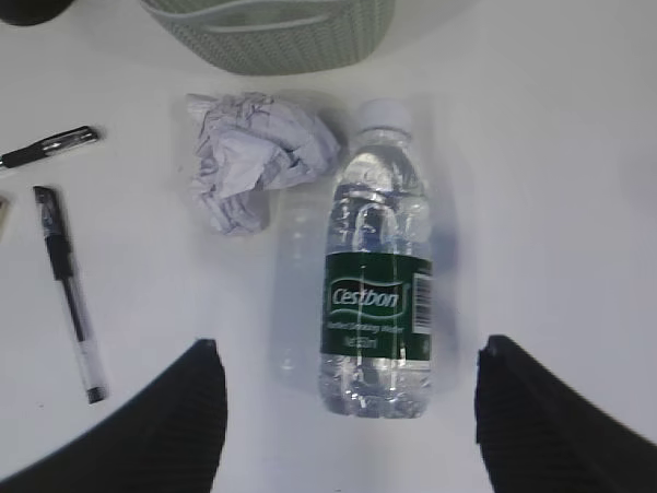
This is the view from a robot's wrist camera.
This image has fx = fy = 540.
Q: Project the fingertip-to-crumpled white waste paper ball at (253, 154) vector onto the approach axis: how long is it in cm?
A: 20.1 cm
Q: left/right distance from the fingertips to the crumpled white waste paper ball at (253, 154)
In cm, please.
A: 5.0 cm to the left
